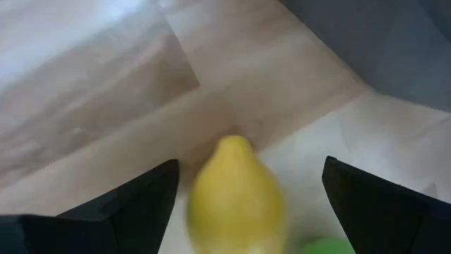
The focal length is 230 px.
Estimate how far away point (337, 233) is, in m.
0.146
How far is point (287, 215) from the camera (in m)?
0.133
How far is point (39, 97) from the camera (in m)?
0.088
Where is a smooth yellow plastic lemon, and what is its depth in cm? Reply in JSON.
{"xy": [236, 195], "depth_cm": 9.8}
